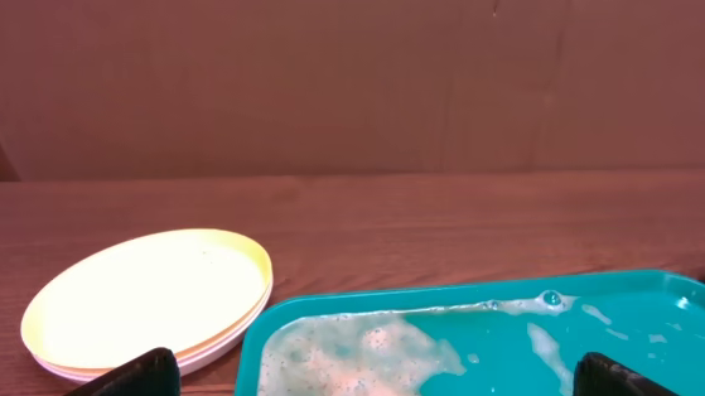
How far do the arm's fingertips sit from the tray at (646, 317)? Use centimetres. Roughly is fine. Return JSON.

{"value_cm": 35}

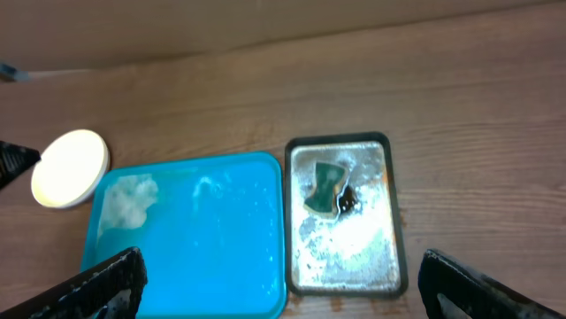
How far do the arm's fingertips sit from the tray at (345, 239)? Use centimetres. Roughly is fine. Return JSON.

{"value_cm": 42}

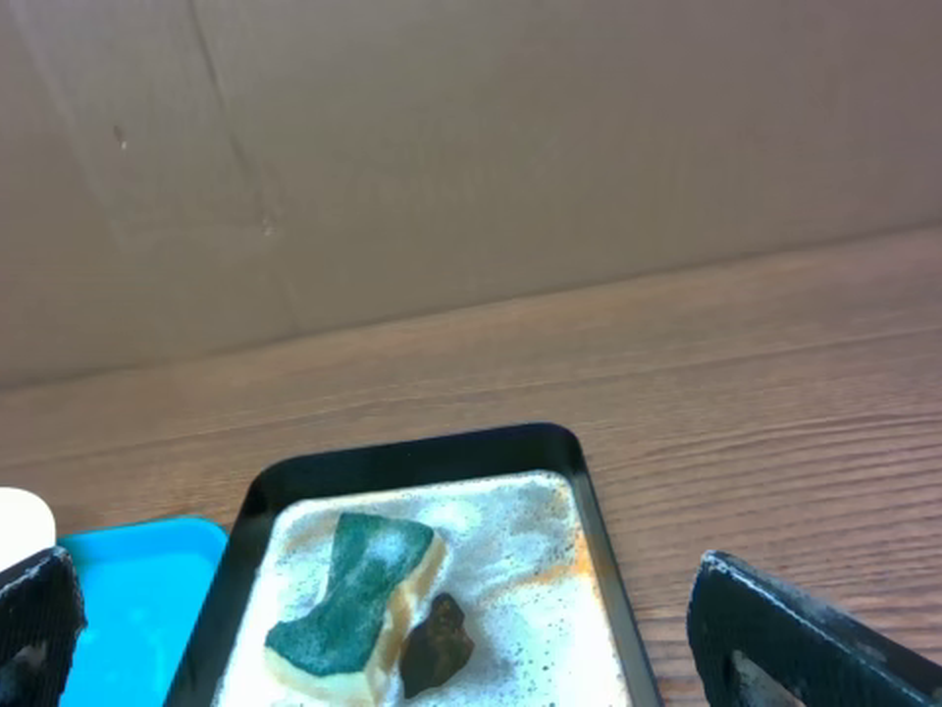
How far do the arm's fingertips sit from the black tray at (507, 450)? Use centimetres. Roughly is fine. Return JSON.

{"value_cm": 28}

